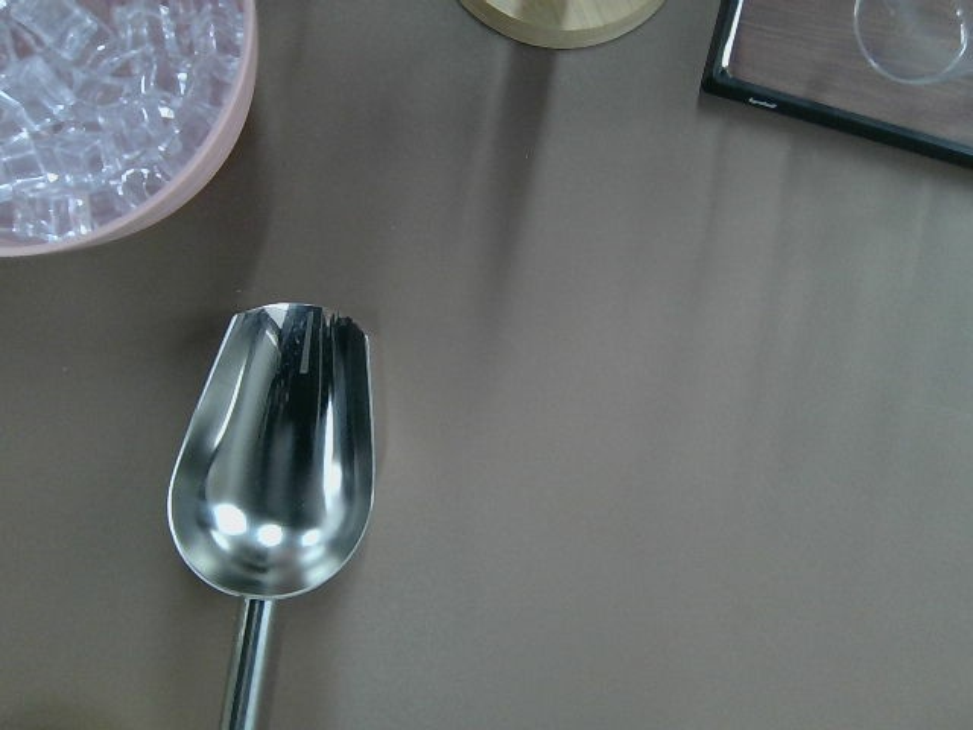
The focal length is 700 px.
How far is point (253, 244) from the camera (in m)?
0.377
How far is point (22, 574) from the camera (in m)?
0.371
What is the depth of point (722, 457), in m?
0.396
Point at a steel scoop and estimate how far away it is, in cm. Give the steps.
Location: (275, 464)
Endpoints: (170, 483), (355, 547)
Apparent size = √((355 − 170)² + (547 − 483)²) = 196 px
Actual size ≈ 9.4 cm
Distance = focal length × actual size ÷ apparent size = 700 × 9.4 ÷ 196 = 33.6 cm
